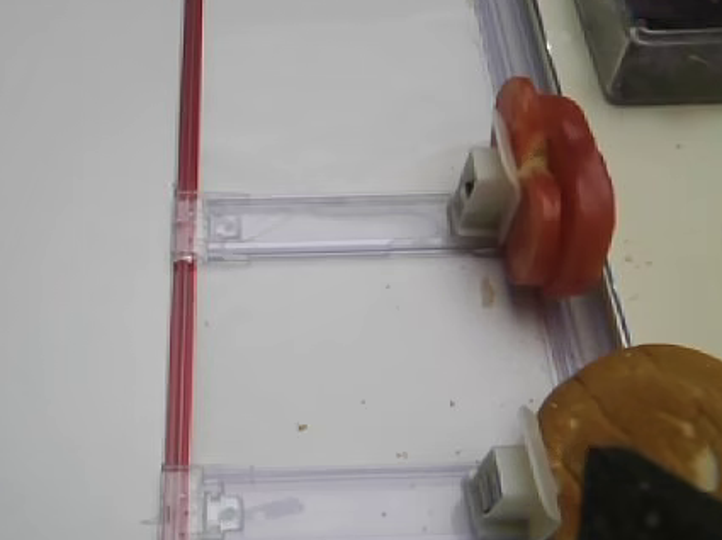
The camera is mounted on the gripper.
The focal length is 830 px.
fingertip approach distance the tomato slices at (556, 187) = 22.7 cm.
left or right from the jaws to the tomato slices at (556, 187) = Right.
